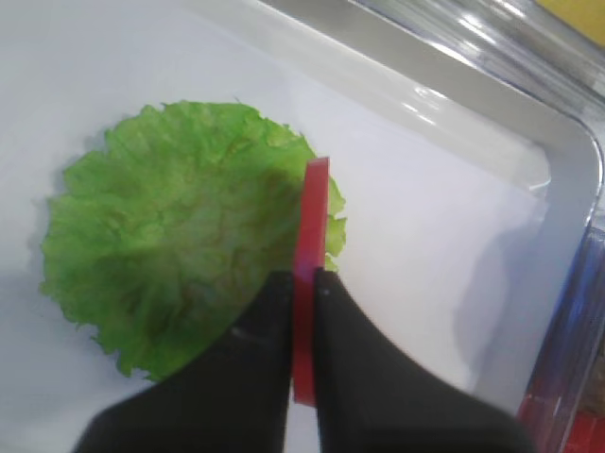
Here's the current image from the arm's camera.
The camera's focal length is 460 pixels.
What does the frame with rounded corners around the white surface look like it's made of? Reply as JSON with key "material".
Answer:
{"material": "metal"}
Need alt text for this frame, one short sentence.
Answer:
A leafy green piece that looks like lettuce lies on a white surface, with a thin red strip in front of it.
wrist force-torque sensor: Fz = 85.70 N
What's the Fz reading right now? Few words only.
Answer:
85.70 N
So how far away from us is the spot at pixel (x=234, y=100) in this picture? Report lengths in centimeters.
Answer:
Approximately 20.9 centimeters.
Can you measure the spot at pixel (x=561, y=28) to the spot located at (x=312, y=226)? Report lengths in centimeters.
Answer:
Approximately 14.7 centimeters.
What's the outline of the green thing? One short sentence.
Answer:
It's roughly round with a ruffled edge.
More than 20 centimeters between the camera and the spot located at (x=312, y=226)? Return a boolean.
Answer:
false
